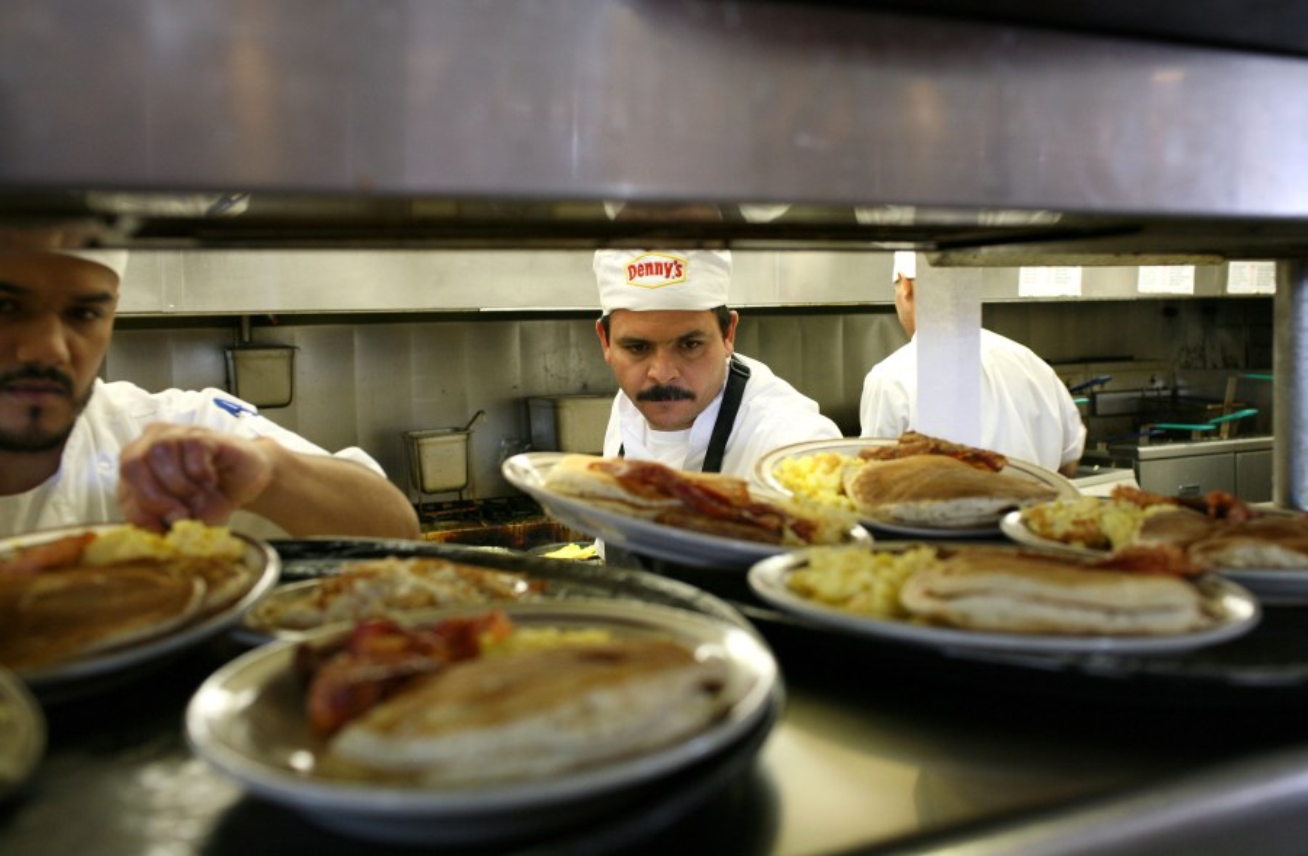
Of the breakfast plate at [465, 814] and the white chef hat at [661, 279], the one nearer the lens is the breakfast plate.
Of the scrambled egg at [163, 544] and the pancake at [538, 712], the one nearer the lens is the pancake.
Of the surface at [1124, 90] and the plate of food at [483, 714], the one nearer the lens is the plate of food at [483, 714].
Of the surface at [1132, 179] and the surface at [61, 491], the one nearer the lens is the surface at [1132, 179].
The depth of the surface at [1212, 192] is 99.3 centimetres.
